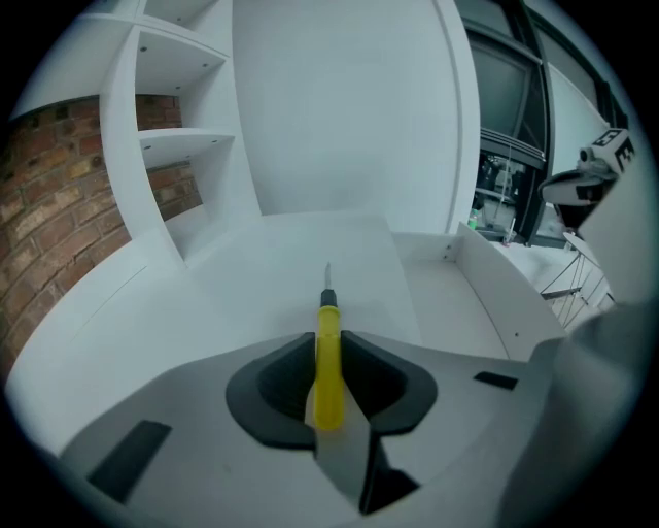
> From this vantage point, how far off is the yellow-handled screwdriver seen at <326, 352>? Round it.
10 centimetres.
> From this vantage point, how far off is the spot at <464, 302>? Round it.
26 centimetres.
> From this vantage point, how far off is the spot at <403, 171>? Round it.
57 centimetres.
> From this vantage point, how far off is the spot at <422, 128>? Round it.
45 centimetres.
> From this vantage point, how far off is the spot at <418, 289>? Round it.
31 centimetres.
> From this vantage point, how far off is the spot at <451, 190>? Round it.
56 centimetres.
